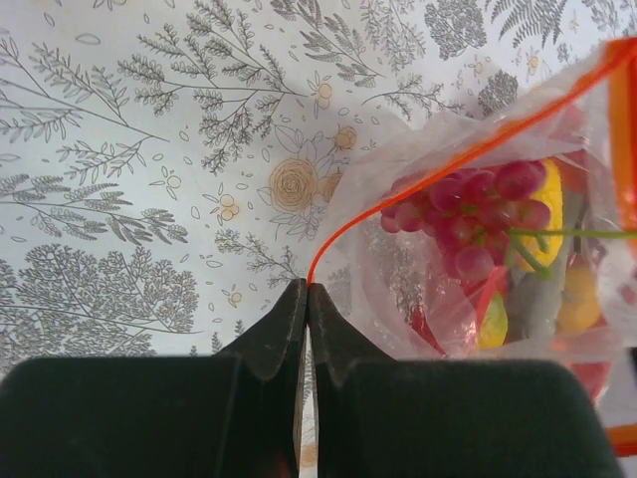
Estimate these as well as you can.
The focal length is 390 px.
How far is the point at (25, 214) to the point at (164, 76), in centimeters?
11.0cm

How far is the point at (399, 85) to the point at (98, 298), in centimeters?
26.8cm

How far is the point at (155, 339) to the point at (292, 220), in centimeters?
12.7cm

